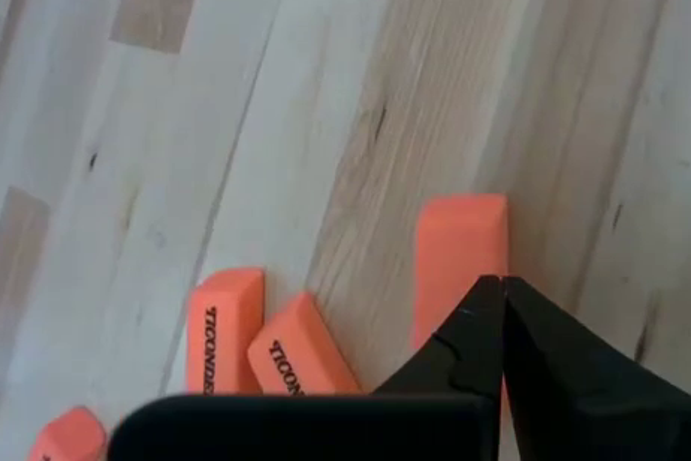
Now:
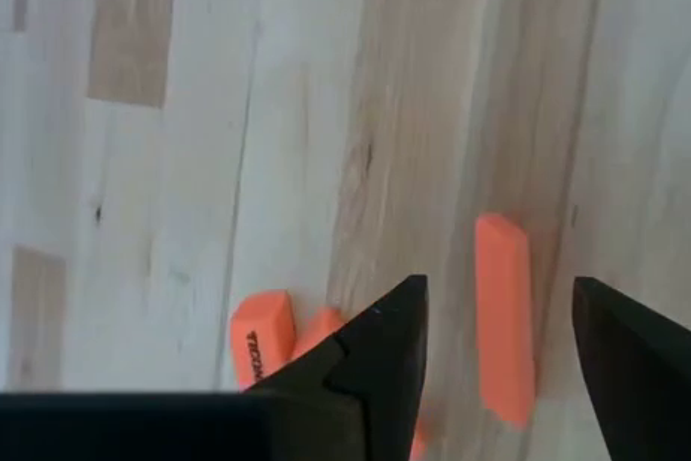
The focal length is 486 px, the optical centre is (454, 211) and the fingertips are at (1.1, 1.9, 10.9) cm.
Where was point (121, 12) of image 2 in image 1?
out of view
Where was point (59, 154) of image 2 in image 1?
[70, 96]
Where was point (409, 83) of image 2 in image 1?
[438, 40]
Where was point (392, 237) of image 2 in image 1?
[390, 219]
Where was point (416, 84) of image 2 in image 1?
[447, 42]
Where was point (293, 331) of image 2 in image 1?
[261, 315]
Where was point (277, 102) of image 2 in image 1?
[293, 53]
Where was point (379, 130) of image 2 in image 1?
[395, 94]
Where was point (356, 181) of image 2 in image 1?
[362, 149]
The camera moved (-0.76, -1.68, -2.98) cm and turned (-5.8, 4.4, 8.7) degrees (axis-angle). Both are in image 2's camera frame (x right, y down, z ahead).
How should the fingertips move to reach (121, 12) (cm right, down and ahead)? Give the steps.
Match in image 1: out of view, so can't triangulate
Depth by eye ≈ 20.1 cm
Right of the camera = (x - centre x) × depth / focal length = (121 - 454) × 20.1 / 486 = -13.8 cm
Down from the camera = (y - centre y) × depth / focal length = (12 - 211) × 20.1 / 486 = -8.2 cm
Offset = (right, down, depth) - fingertips = (-13.8, -8.2, 20.1) - (1.1, 1.9, 10.9) = (-14.9, -10.1, 9.2) cm
Between the fingers? no
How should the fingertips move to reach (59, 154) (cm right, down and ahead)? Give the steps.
Match in image 1: (70, 96)
Lens distortion: small
With the camera's turn undone = (70, 96) rotated by (5.8, -4.4, -8.7) degrees = (-24, 102)
Shift in x = -24 - 59 = -83 px
Pixels from centre = -24 - 454 = -478 px
Depth = (focal length × move right - pixels from centre × move ahead) / shift = (486 × (-0.76) - (-478) × (-2.98)) / (-83) = (-369.36 - 1424.44) / (-83) = -1793.8 / (-83) = 21.6 cm
Right of the camera ≈ -17.8 cm
Down from the camera ≈ -2.5 cm
Offset = (right, down, depth) - fingertips = (-17.8, -2.5, 21.6) - (1.1, 1.9, 10.9) = (-18.9, -4.4, 10.7) cm
Between the fingers? no
